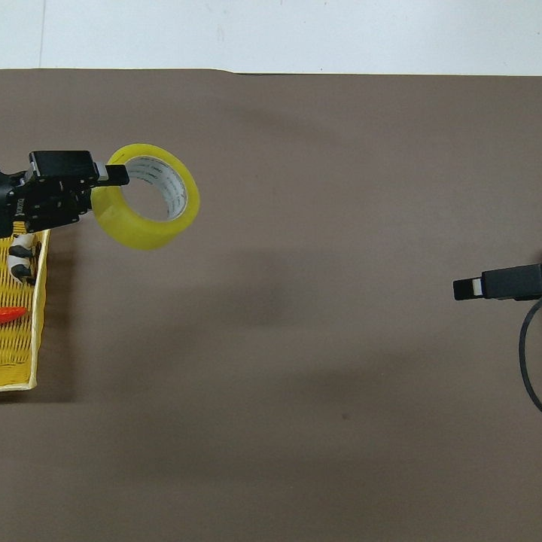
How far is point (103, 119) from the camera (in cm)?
92.3
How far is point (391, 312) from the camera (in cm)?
87.6
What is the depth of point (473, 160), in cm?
91.3
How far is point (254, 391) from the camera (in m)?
0.85
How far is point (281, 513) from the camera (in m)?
0.82
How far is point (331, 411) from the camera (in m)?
0.85
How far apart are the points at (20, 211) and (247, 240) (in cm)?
42.7
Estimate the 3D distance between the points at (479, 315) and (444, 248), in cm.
12.8
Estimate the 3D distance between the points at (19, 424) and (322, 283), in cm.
54.7
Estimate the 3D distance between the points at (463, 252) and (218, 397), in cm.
48.6
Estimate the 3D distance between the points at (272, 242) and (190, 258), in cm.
14.4
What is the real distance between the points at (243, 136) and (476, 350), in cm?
54.5
